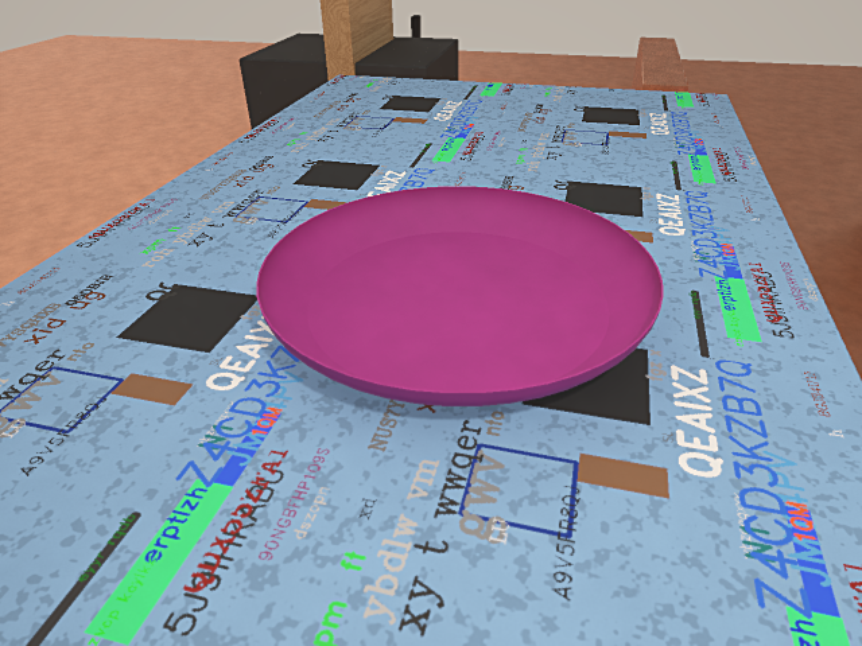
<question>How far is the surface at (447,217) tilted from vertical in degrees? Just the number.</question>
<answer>56</answer>
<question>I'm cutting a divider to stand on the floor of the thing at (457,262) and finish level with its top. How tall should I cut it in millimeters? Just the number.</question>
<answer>26</answer>
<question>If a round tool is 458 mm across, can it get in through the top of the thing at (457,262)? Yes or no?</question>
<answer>no</answer>
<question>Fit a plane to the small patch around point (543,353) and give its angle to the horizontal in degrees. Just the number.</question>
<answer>0</answer>
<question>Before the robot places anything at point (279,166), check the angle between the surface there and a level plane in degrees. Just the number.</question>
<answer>0</answer>
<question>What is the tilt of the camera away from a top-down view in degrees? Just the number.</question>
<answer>55</answer>
